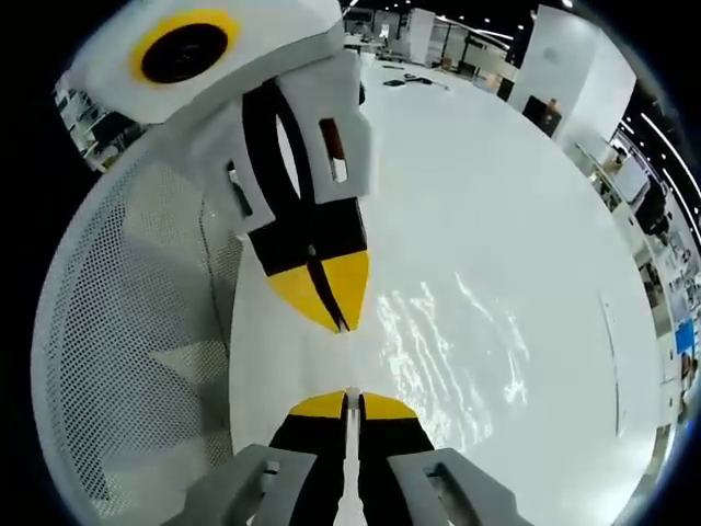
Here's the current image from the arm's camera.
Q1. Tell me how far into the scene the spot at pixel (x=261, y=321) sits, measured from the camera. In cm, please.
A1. 19.3 cm

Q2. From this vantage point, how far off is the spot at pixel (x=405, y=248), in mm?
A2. 241 mm

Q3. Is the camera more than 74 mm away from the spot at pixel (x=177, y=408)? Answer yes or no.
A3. Yes

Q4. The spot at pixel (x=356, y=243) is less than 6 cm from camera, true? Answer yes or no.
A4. No

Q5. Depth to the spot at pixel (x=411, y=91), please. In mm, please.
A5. 553 mm

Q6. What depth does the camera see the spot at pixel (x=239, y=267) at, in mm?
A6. 216 mm

